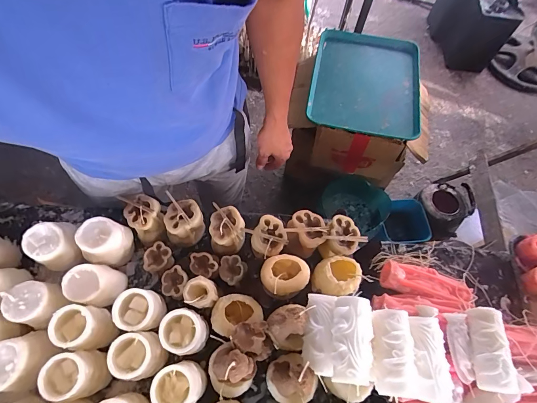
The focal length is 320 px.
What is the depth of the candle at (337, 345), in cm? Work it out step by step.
Edges: (339, 296), (339, 383)
True size ≈ 12.5 cm
Size in the image = 383 - 296 = 87 px
Distance = focal length × true size / size in the image = 320 × 12.5 / 87 = 46.0 cm
